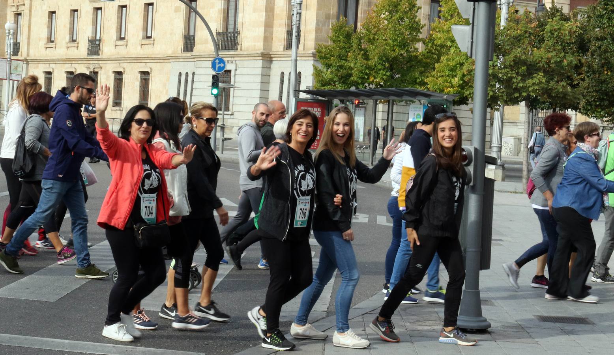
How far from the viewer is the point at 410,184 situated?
577cm

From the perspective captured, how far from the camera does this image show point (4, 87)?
60594 millimetres

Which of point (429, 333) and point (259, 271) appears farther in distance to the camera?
point (259, 271)

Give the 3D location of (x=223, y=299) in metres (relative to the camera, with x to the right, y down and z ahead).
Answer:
(-0.74, 1.07, 6.96)

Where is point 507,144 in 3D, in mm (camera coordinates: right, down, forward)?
(11902, -1958, 47031)

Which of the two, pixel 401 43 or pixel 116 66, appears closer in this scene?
pixel 401 43

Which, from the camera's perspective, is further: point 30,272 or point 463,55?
point 463,55

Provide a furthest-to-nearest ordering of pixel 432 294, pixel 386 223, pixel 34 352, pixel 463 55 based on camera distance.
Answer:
pixel 463 55 → pixel 386 223 → pixel 432 294 → pixel 34 352

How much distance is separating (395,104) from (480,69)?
35660 millimetres

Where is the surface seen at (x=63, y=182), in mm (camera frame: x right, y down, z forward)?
(-2284, 46, 7418)

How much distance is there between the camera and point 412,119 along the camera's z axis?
2542cm

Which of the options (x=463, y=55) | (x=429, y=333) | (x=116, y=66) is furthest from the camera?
(x=116, y=66)

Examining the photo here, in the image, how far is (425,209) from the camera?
5.66m

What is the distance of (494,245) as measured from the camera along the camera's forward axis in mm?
11016

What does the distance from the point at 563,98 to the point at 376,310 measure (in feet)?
54.2

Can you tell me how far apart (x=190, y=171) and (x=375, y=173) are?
4.57ft

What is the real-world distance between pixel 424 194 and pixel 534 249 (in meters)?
2.82

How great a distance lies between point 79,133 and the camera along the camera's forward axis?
723 centimetres

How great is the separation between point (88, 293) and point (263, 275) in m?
1.92

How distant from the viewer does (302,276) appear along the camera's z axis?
5391mm

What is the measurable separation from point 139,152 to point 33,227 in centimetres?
253

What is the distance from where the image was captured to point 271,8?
4222cm

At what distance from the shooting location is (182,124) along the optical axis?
608 centimetres
